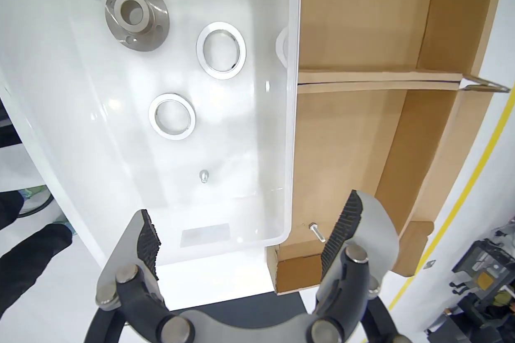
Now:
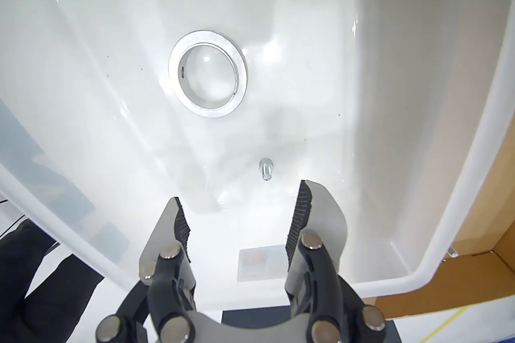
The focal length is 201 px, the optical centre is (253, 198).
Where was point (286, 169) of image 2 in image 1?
[217, 178]
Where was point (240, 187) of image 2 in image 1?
[184, 188]
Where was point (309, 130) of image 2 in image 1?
[232, 155]
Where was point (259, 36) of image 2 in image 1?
[204, 101]
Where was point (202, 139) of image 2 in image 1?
[162, 153]
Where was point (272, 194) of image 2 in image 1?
[207, 195]
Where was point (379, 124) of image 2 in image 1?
[267, 155]
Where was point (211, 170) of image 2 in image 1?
[165, 174]
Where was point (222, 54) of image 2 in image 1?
[182, 106]
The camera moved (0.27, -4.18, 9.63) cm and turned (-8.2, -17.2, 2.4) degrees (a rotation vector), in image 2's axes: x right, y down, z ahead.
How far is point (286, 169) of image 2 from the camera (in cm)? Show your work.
Match in image 1: (217, 178)
Lens distortion: small
With the camera's turn undone = (217, 178) rotated by (8.2, 17.2, -2.4) degrees = (276, 149)
Shift in y = 149 - 169 = -20 px
Pixels from centre = 149 - 198 = -49 px
Depth = (focal length · move down - pixels from centre · move ahead) / shift = (201 · (-4.18) - (-49) · 9.63) / (-20) = (-840.18 - (-471.87)) / (-20) = -368.31 / (-20) = 18.4 cm
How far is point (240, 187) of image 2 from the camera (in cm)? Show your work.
Match in image 1: (184, 188)
Lens distortion: small
With the camera's turn undone = (184, 188) rotated by (8.2, 17.2, -2.4) degrees = (245, 161)
Shift in y = 161 - 187 = -26 px
Pixels from centre = 161 - 198 = -37 px
Depth = (focal length · move down - pixels from centre · move ahead) / shift = (201 · (-4.18) - (-37) · 9.63) / (-26) = (-840.18 - (-356.31)) / (-26) = -483.87 / (-26) = 18.6 cm
